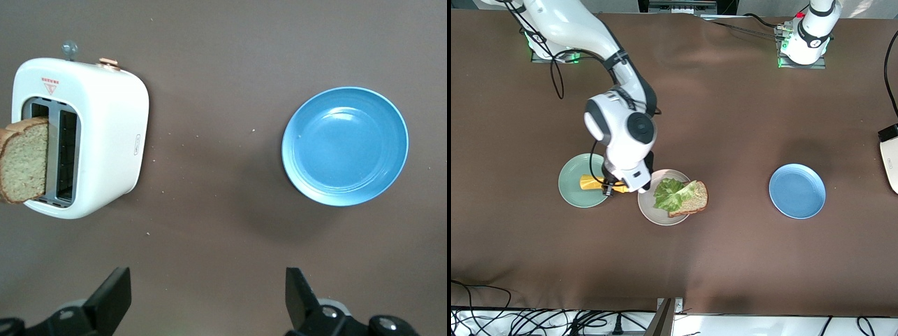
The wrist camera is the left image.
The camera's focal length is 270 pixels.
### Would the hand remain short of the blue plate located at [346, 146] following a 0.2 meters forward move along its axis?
yes

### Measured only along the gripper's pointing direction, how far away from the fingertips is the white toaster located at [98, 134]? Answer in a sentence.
In the gripper's forward direction, the gap from the tips to the white toaster located at [98, 134] measures 0.206 meters.

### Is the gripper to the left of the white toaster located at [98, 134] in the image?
no

